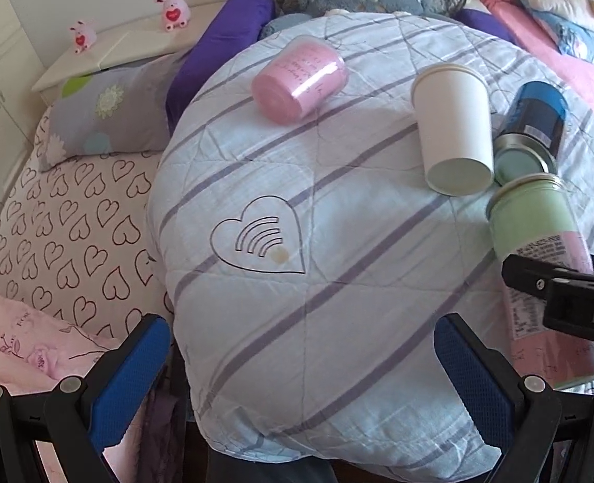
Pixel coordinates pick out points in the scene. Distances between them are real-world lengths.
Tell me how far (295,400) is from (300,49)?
269 mm

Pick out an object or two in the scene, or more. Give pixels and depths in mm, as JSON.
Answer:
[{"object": "white paper cup", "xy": [455, 133], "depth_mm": 194}, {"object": "pink cup", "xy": [300, 89], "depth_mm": 236}, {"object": "blue-black can", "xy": [532, 127], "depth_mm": 183}, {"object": "heart-print sheet", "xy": [64, 226], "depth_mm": 778}]

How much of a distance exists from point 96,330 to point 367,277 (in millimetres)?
702

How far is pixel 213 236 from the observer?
0.733 feet

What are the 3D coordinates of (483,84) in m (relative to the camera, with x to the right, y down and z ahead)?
(0.153, -0.127, 0.206)

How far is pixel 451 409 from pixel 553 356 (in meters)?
0.070

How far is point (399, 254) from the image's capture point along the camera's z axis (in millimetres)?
207

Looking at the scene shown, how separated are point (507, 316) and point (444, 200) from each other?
0.334 ft

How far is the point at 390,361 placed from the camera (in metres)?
0.176

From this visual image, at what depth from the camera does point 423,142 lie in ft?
0.716

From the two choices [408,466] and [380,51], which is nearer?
[408,466]

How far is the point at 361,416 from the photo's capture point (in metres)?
0.165

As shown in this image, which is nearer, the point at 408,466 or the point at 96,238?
the point at 408,466

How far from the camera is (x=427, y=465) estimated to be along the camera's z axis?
15.1 cm

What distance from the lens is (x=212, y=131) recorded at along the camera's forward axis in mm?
274

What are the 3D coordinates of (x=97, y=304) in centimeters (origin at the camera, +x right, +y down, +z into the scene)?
(-48.7, 15.9, 66.0)

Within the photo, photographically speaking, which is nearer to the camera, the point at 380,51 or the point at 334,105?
the point at 334,105

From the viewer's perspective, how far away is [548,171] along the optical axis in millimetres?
182
